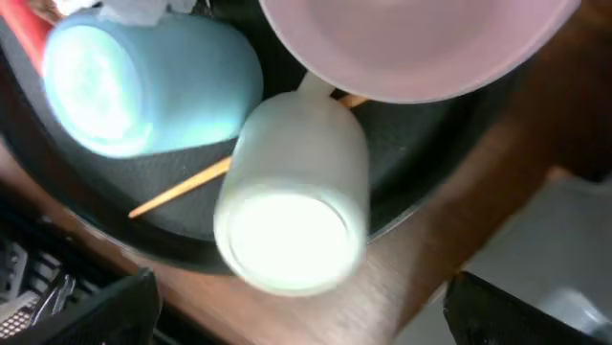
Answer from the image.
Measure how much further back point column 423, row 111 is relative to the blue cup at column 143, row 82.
Around 5.4 centimeters deeper.
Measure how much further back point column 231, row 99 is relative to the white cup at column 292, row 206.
Around 4.3 centimeters deeper.
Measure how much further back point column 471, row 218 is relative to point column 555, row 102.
Around 2.8 centimeters deeper.
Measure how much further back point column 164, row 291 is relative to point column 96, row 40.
Around 15.1 centimeters deeper.
